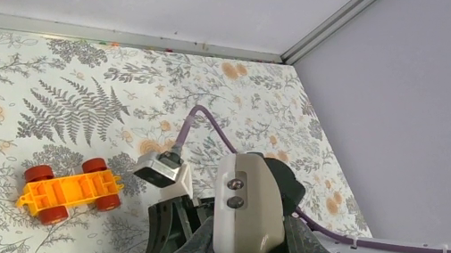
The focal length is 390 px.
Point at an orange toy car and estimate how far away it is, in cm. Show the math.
Pixel: (52, 193)
Endpoints: (19, 198), (122, 185)
Apparent size = √((122 - 19)² + (198 - 185)²) = 104 px
True size ≈ 11.4 cm
Depth = focal length · true size / apparent size = 390 · 11.4 / 104 = 42.8 cm
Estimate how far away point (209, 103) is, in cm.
68.6
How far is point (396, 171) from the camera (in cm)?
87.4
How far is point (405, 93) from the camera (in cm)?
83.6
